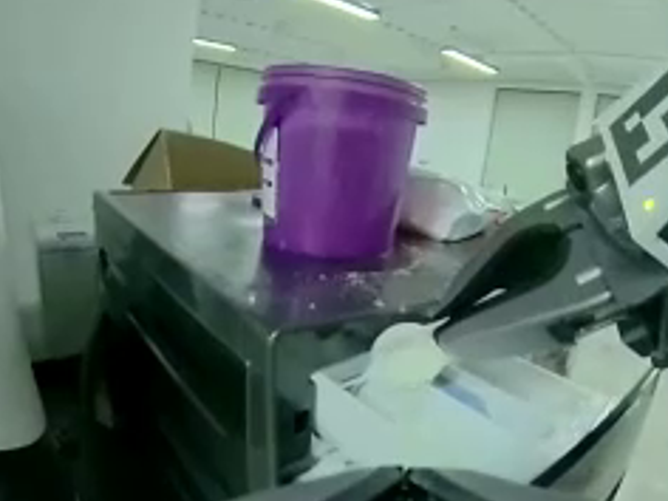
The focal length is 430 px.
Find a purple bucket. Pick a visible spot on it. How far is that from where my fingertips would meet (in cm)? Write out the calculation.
Where the fingertips would meet: at (426, 452), depth ~ 11.0 cm
Purple bucket: at (332, 148), depth ~ 35.3 cm
Ahead = object depth - fingertip depth = 35.3 - 11.0 = 24.3 cm
Right of the fingertips ~ -6.3 cm
Down from the fingertips ~ -14.5 cm
Total distance = sqrt(ahead**2 + right**2 + down**2) = sqrt(24.3**2 + (-6.3)**2 + (-14.5)**2) = 29.0 cm
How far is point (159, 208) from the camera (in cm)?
49.8
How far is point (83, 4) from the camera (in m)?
1.06
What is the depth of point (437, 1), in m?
3.64
